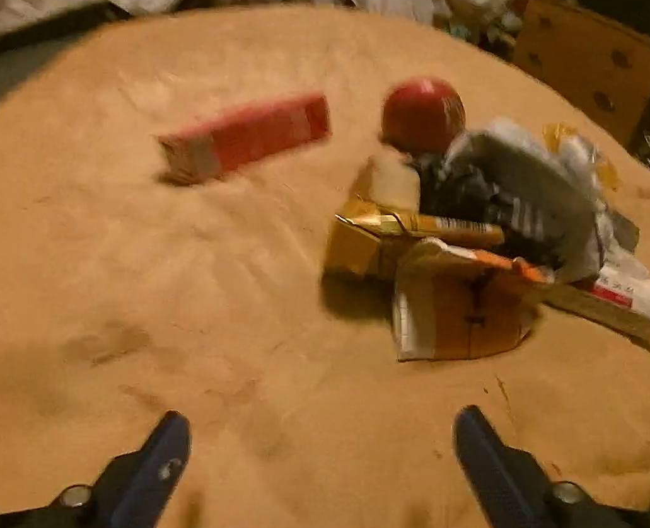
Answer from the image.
[request] I'd like to know the distance between pixel [606, 438] and the red box @ [251, 135]. Roughly is fine.
[reply] 30 cm
[request] I need to know which is nearer the camera, pixel [102, 446] or the red box @ [251, 135].
[reply] pixel [102, 446]
[request] does pixel [417, 387] sit closer to the lens than pixel [177, 132] does
[reply] yes
[request] Tell me how far into the scene pixel [447, 509] sits, measured from the camera. Roughly is fine.
[reply] 12 cm
